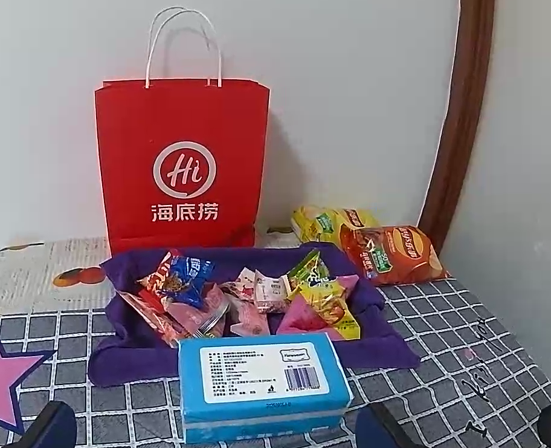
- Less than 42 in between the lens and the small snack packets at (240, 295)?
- Yes.
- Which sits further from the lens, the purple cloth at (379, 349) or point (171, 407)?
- Probably the purple cloth at (379, 349).
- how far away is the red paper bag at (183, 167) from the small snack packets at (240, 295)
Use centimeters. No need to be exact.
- ~19 cm
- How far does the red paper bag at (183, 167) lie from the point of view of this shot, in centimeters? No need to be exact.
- About 49 cm from the camera.
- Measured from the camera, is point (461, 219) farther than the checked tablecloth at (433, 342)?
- Yes.
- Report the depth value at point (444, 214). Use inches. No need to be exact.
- About 32 in.
